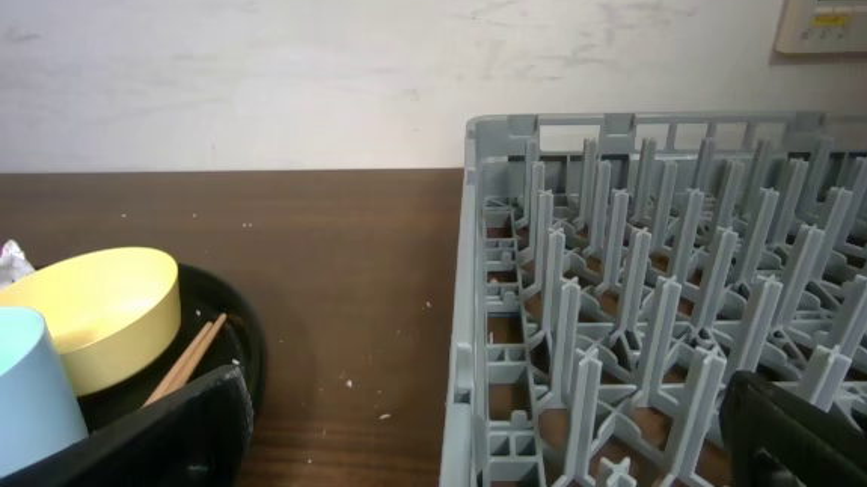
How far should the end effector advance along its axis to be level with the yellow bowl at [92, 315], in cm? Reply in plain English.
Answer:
Only counting the approach direction, the yellow bowl at [92, 315] is forward of the fingertip plane by 22.7 centimetres.
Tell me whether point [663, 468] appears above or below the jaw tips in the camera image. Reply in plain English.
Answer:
In the camera image, point [663, 468] is below the jaw tips.
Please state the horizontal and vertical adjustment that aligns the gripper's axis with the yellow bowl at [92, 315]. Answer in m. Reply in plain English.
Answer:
The alignment correction needed for the yellow bowl at [92, 315] in gripper coordinates is 0.292 metres to the left and 0.151 metres down.
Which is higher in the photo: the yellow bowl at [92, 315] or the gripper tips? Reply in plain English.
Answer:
The yellow bowl at [92, 315] is higher in the photo.
